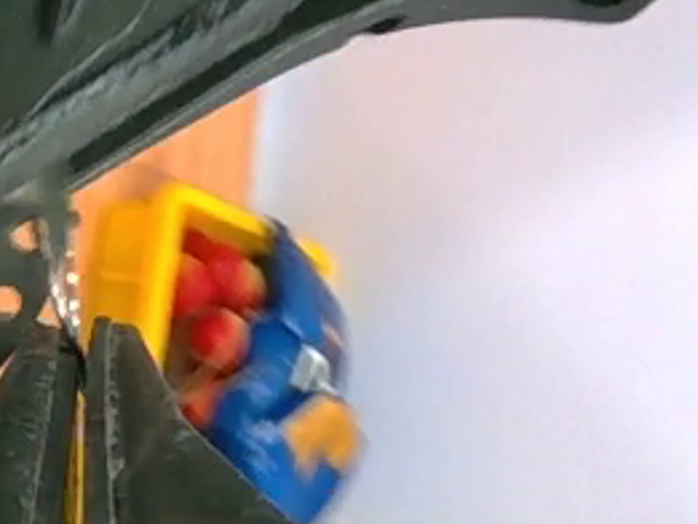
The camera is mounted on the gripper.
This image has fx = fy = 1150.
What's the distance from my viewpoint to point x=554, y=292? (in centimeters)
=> The camera is 86.1 centimeters from point x=554, y=292.
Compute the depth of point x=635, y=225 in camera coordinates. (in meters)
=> The depth is 0.845 meters.
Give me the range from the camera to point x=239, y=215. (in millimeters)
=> It's 769 millimeters away.
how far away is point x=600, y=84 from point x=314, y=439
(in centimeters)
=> approx 31.9 centimeters
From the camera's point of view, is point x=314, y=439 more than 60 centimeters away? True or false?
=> true
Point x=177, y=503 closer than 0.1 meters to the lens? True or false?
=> true
